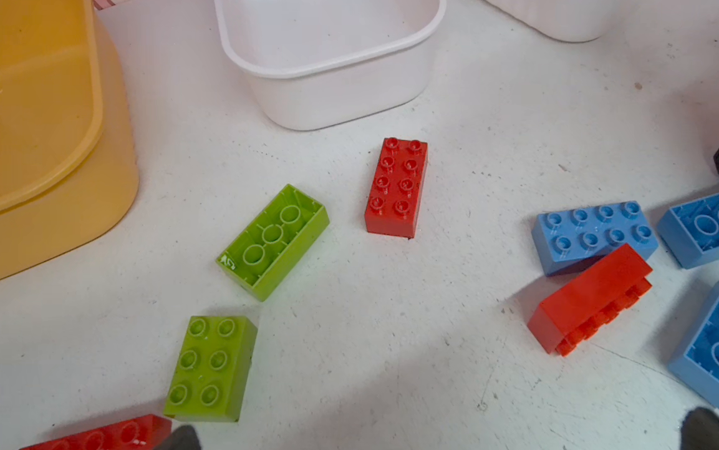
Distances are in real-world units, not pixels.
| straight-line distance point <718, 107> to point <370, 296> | 30.1 cm |
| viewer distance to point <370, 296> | 25.8 cm |
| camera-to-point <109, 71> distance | 33.3 cm |
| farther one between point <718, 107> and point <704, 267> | point <718, 107> |
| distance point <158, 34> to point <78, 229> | 22.9 cm |
